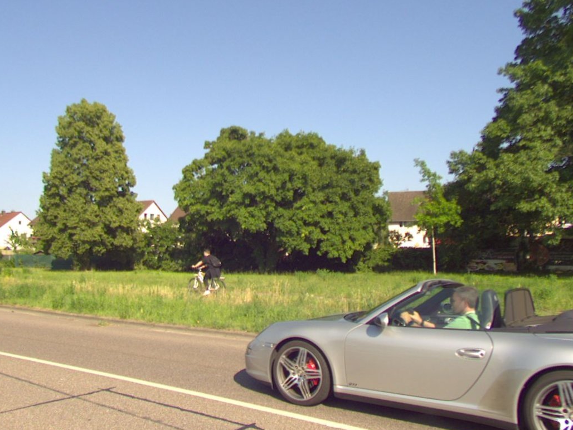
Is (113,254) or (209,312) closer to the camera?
(209,312)

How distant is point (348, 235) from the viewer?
37.2 m

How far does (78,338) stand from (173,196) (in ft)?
99.6

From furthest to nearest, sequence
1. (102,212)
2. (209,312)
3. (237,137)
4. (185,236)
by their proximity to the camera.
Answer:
(185,236) > (102,212) > (237,137) > (209,312)

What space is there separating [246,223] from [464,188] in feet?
49.1

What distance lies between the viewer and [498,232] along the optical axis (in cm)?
3802

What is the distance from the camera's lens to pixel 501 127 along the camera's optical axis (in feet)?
114

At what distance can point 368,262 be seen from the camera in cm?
4631

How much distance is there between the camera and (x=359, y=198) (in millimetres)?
37774

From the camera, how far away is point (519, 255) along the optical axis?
150 ft

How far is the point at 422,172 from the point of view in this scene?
35987 mm

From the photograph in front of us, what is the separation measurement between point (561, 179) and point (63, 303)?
2986 cm

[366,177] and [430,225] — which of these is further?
[366,177]

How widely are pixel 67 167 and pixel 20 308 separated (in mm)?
34048

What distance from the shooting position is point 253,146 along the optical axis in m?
37.4

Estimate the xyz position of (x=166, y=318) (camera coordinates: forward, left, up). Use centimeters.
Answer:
(1195, 264, -222)

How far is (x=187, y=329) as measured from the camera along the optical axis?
11148 mm

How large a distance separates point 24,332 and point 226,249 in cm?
3993

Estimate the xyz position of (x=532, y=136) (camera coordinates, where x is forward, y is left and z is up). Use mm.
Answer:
(34474, -13899, 4331)

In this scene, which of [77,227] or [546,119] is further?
[77,227]

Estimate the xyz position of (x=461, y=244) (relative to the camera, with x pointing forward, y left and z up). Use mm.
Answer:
(43167, -12740, -2175)

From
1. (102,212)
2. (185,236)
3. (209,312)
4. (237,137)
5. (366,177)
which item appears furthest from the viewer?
(185,236)

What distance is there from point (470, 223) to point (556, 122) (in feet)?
34.4
